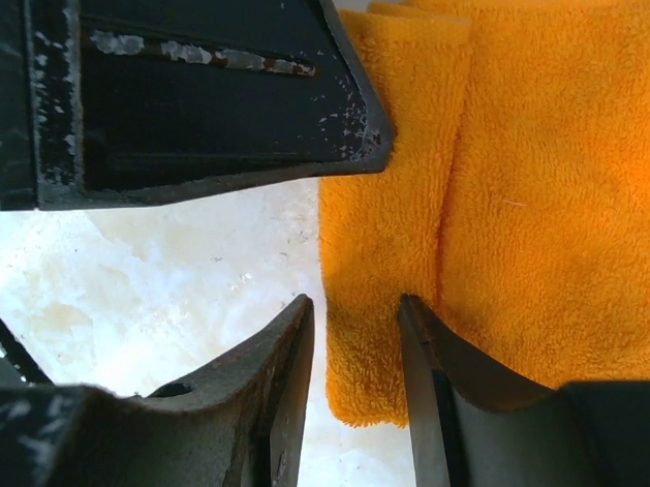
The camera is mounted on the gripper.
Question: Tell me how much farther the gripper must advance to line up with the towel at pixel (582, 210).
Answer: 1.1cm

Question: Quick one: lateral offset from the jaws to the towel?
Options: 6.6cm left | 6.6cm right
Answer: 6.6cm right

